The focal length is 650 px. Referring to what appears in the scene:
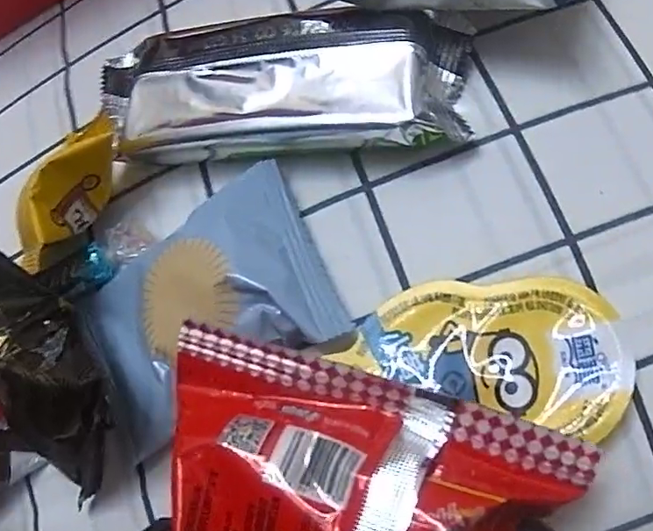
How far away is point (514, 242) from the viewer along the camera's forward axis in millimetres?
176

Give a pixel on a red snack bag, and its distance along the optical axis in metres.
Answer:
(330, 498), 0.118 metres

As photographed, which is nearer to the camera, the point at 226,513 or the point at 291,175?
the point at 226,513

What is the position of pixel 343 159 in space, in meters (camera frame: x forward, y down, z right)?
(0.200, -0.033, 0.005)

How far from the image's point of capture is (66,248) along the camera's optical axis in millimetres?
196

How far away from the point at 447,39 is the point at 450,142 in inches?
1.27

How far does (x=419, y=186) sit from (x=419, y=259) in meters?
0.023

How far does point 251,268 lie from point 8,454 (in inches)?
4.16

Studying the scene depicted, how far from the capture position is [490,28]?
20.0 centimetres

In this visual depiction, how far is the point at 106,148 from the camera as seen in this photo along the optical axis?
0.194 metres

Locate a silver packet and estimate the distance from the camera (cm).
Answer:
[277, 87], 19.3 cm

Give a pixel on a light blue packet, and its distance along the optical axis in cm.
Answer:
(209, 280), 17.7 cm

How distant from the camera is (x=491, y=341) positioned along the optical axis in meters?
0.159

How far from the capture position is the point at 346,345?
17.5 centimetres

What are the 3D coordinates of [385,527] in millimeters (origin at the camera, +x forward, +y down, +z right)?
(114, 48, 11)

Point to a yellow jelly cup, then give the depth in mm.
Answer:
[515, 351], 157 mm

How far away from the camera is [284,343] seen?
17.1 cm

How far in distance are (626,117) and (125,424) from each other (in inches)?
6.99

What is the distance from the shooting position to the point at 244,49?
20.0cm

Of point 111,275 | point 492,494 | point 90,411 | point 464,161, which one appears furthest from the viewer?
point 111,275

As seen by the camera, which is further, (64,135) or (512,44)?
(64,135)
